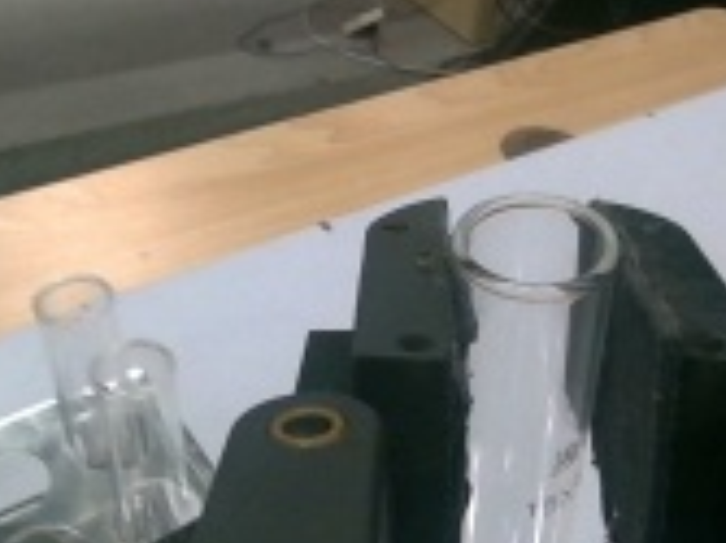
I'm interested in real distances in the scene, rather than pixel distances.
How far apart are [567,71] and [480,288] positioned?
0.490 metres

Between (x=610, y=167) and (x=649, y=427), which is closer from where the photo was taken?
(x=649, y=427)

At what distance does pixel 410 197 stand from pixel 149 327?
13.1 centimetres

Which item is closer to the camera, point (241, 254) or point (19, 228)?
point (241, 254)

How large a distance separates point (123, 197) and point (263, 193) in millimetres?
62

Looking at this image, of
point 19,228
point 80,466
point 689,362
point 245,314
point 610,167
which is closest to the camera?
point 689,362

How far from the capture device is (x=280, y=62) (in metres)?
1.892

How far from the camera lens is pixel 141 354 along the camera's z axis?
17.7 centimetres

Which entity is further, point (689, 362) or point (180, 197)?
point (180, 197)

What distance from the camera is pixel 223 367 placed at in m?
0.327

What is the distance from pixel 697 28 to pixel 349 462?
24.41 inches

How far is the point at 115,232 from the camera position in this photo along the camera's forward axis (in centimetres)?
40.9

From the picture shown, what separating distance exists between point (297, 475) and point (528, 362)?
0.034 metres

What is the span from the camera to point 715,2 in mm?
1422

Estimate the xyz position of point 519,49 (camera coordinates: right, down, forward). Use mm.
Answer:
(271, -382, 1613)

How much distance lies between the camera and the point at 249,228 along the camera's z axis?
1.371ft

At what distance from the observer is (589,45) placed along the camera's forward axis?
0.583m

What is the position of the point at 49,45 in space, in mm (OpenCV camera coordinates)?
(-609, -442, 1882)

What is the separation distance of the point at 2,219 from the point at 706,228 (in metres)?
0.306

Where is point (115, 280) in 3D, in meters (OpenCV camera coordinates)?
(-0.099, 0.003, 0.385)

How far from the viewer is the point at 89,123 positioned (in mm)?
1681

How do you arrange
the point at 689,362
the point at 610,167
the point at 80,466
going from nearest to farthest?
1. the point at 689,362
2. the point at 80,466
3. the point at 610,167

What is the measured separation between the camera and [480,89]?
0.530 meters
